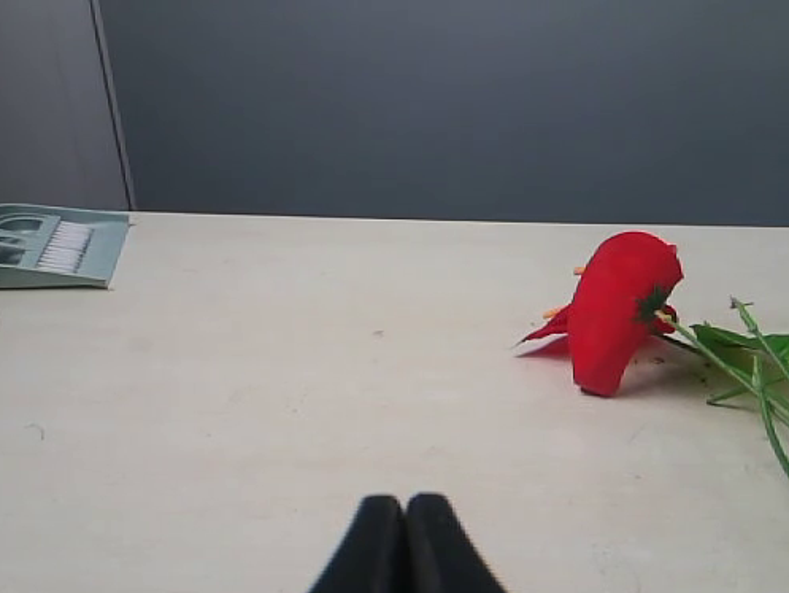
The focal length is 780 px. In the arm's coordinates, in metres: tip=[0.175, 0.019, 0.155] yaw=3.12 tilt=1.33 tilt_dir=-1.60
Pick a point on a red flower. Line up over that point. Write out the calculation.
Red flower: pixel (624, 307)
Where the gripper would land: below the picture
Error right in the picture ~ 0.134 m
Error up in the picture ~ 0.295 m
Picture right, in the arm's axes = (cos(yaw), sin(yaw)) = (cos(3.12), sin(3.12)) = (-1.000, 0.022)
Picture up, in the arm's axes = (-sin(yaw), cos(yaw)) = (-0.022, -1.000)
Move = error right * picture right + error up * picture up = 0.134 * (-1.000, 0.022) + 0.295 * (-0.022, -1.000) = (-0.140, -0.292) m
Target = tip + move = (0.175, 0.019) + (-0.140, -0.292) = (0.035, -0.273) m
Length of the move = sqrt((-0.140)**2 + (-0.292)**2) = 0.324 m
Lined up to begin with (within 0.02 m)? 0.324 >= 0.02, so no
